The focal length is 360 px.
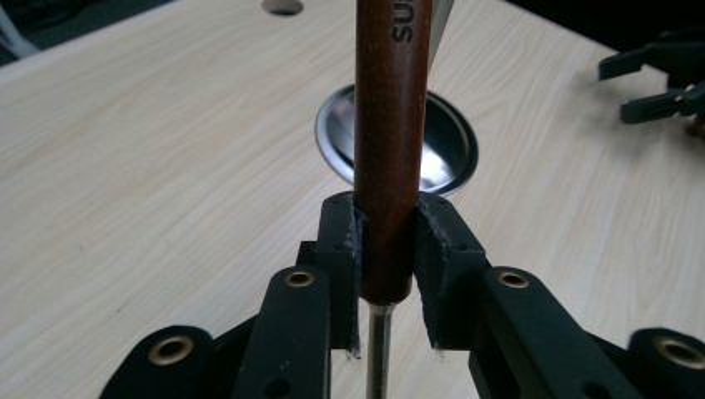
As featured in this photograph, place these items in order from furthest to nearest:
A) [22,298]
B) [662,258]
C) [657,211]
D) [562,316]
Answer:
[657,211] → [662,258] → [22,298] → [562,316]

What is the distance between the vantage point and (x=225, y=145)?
0.295 m

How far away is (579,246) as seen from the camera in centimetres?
28.7

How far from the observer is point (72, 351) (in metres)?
0.197

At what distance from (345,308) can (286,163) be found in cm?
22.6

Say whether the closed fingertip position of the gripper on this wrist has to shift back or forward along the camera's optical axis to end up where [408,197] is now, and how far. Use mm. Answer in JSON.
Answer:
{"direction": "back", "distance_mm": 21}

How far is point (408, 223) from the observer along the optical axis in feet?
0.313

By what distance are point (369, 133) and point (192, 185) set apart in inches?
8.61

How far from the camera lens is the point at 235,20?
15.57 inches

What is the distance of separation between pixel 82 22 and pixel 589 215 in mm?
1858

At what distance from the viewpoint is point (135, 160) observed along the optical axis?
0.274 m

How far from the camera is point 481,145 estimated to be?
33.8cm

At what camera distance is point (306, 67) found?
365mm

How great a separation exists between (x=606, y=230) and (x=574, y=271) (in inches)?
2.36

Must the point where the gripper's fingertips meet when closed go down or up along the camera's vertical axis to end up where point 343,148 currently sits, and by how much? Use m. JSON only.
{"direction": "up", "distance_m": 0.051}

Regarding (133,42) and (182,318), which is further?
(133,42)

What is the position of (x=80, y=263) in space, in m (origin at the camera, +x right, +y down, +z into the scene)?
(-0.171, 0.040, 0.225)

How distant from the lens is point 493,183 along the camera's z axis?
31.3 cm

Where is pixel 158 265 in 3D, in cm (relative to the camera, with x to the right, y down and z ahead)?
(-12.5, 4.2, 23.1)

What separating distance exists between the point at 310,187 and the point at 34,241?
182 mm

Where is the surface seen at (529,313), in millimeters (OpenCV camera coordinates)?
(30, 19, 61)

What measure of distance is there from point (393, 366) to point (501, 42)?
0.410 m

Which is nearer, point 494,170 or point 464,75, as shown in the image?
point 494,170

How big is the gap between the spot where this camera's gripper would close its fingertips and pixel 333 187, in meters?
0.176

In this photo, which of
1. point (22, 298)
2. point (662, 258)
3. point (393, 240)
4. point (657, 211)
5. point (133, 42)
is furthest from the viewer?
point (133, 42)

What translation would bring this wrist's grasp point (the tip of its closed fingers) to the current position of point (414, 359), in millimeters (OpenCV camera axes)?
(28, 91, 107)

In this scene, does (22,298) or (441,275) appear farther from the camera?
(22,298)
